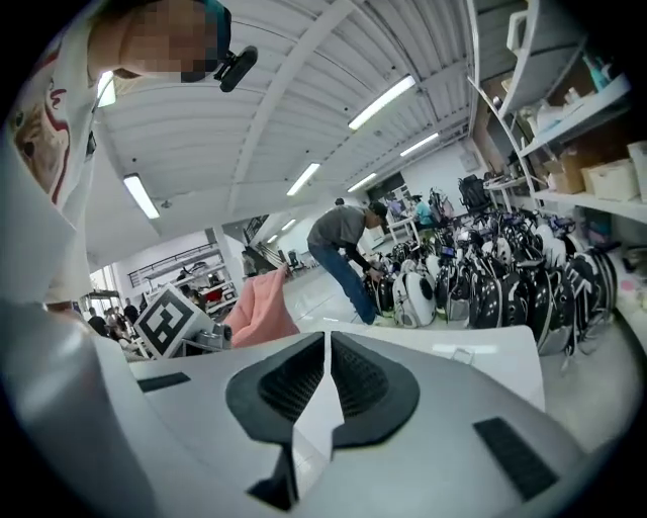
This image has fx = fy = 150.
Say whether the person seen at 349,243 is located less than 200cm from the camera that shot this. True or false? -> true
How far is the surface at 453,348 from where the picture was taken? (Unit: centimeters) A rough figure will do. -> 33cm
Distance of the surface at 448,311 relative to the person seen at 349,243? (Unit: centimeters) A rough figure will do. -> 91cm
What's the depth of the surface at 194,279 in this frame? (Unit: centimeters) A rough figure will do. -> 278cm
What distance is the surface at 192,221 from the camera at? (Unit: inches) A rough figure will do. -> 124in
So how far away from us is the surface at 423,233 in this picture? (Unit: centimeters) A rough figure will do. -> 316cm
